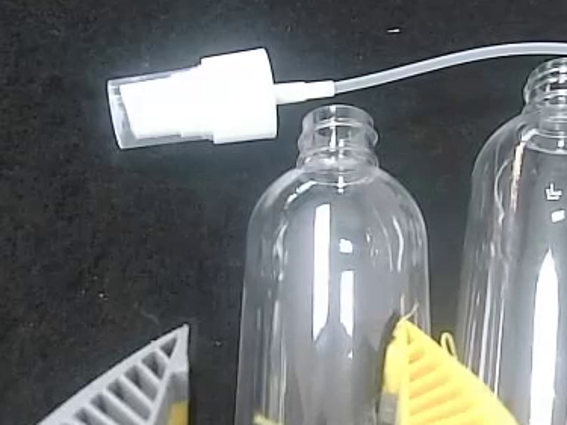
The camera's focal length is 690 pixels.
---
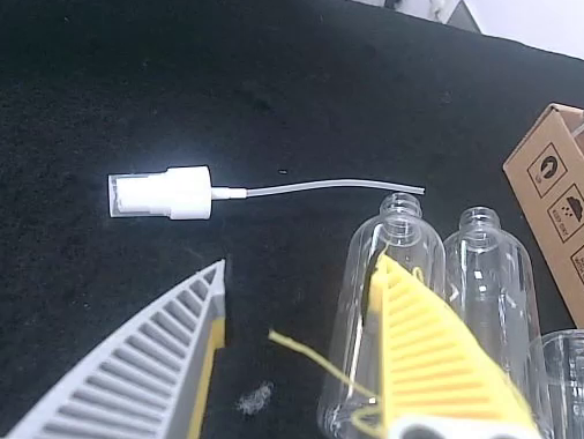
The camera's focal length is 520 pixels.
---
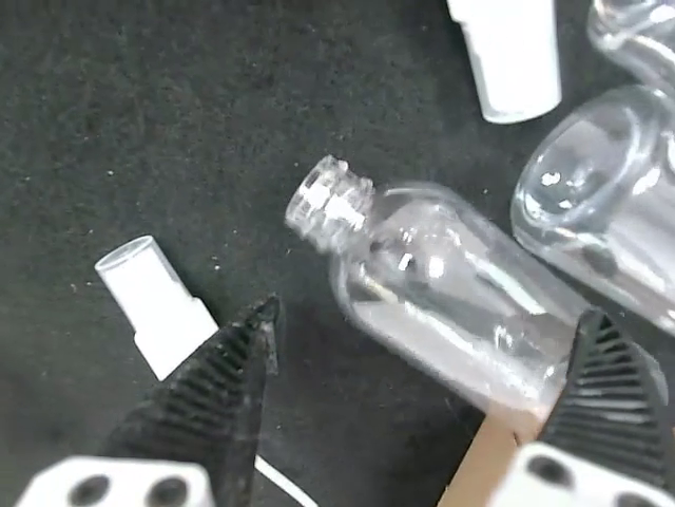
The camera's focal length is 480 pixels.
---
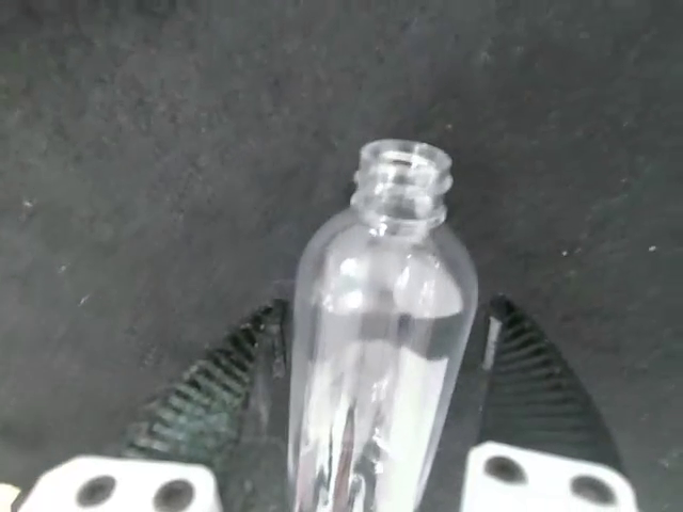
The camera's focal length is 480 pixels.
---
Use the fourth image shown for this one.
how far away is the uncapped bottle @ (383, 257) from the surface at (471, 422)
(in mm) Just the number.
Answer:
78
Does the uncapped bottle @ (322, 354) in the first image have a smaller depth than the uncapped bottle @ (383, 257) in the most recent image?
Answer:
No.
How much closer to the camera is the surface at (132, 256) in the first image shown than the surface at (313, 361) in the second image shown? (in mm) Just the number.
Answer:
33
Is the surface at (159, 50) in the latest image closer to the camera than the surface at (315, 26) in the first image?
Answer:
Yes.
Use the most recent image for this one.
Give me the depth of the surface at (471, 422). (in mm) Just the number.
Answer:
161
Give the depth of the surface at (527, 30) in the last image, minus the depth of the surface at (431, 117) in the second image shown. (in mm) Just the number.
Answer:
-238
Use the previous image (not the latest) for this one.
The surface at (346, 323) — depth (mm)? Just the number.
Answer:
158
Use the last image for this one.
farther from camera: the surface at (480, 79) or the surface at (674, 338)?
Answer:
surface at (674, 338)
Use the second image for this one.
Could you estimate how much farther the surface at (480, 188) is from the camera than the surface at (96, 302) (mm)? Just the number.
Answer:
108
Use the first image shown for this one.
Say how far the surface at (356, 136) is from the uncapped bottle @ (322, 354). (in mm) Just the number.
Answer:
50
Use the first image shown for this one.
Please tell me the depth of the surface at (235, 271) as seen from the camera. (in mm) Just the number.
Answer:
177
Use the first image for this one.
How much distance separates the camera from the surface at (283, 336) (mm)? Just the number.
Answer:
145
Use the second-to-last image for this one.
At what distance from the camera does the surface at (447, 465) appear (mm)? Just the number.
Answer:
188
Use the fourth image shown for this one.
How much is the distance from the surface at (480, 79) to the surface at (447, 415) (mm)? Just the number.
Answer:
105
